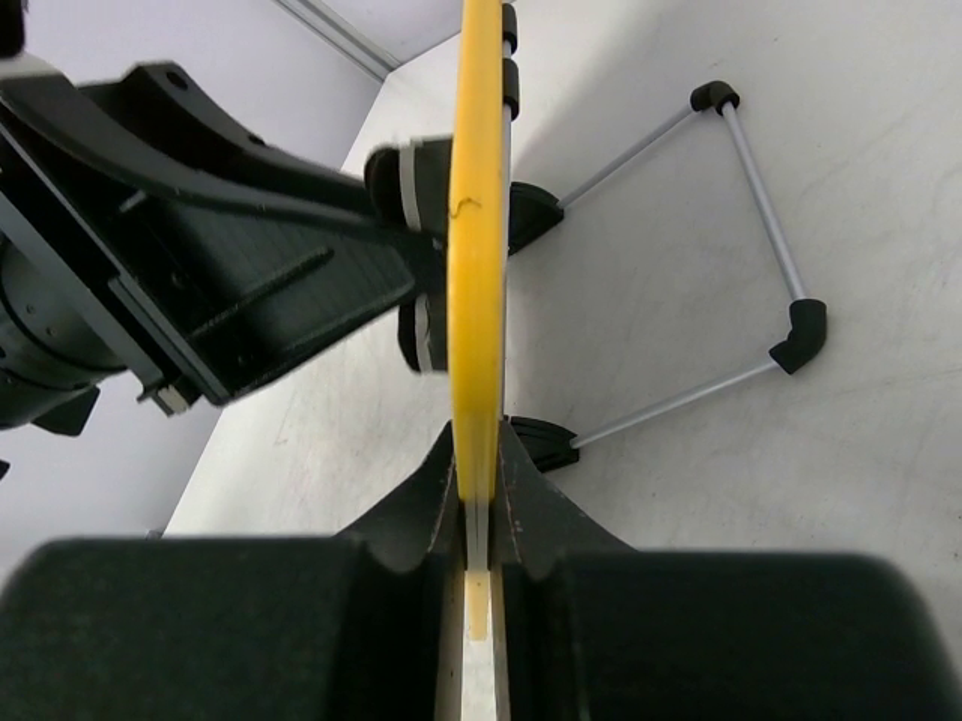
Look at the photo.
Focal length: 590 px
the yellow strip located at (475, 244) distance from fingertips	3 in.
